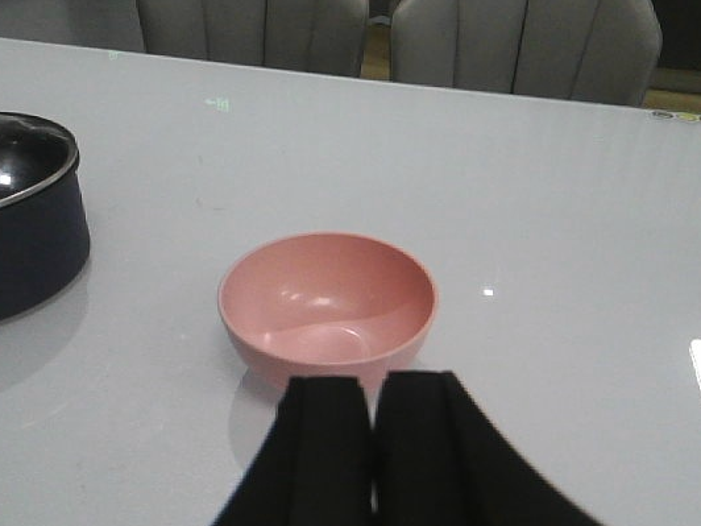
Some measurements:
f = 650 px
Question: Does the gap between the lens and point x=277, y=168 exceed 0.33 meters? True or false?
Answer: true

Question: Point x=506, y=450 or point x=117, y=111: which one is nearer the camera?
Answer: point x=506, y=450

Question: closer one? point x=254, y=322 / point x=182, y=256
Answer: point x=254, y=322

Question: Out of point x=59, y=346 and point x=282, y=212, which one is the farther away?
Answer: point x=282, y=212

